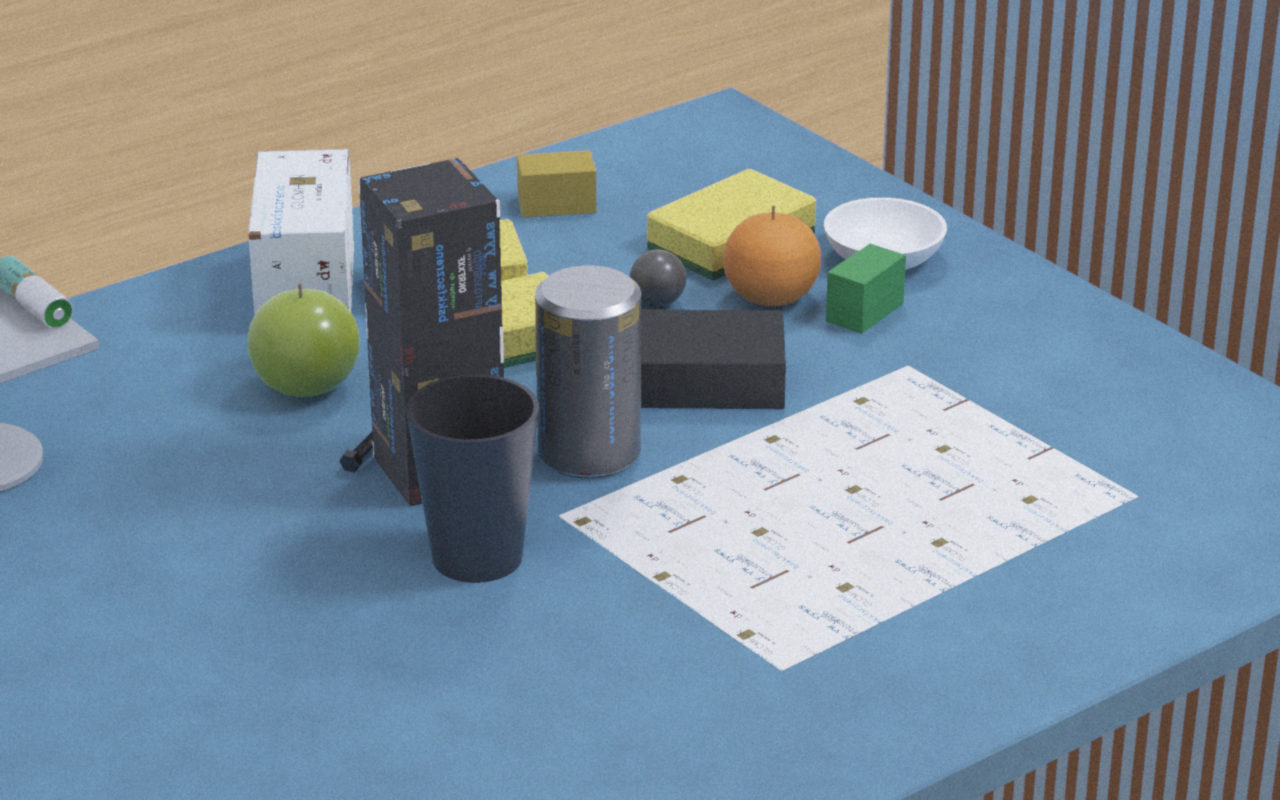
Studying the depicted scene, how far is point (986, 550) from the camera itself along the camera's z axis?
6.007 ft

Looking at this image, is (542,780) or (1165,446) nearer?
(542,780)

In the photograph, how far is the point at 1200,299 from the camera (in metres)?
2.300

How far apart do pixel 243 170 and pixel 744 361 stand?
225.0cm

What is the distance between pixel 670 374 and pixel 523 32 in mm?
2608

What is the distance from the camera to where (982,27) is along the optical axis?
241.0 centimetres

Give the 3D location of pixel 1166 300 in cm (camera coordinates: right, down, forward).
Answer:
(40.9, -7.7, 233.2)

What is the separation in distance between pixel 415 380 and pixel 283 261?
0.797ft

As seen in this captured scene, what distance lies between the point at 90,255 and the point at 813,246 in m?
2.003

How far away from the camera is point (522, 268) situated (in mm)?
2084

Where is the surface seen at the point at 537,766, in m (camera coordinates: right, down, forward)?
(-0.056, 0.201, 1.647)

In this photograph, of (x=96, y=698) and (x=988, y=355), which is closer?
(x=96, y=698)

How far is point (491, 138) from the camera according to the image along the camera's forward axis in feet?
13.758

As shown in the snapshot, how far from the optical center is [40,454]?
191.4 cm

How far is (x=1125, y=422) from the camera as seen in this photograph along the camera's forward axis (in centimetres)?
196.2

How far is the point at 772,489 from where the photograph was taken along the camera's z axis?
189.1 cm

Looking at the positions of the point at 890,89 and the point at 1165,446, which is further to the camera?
the point at 890,89
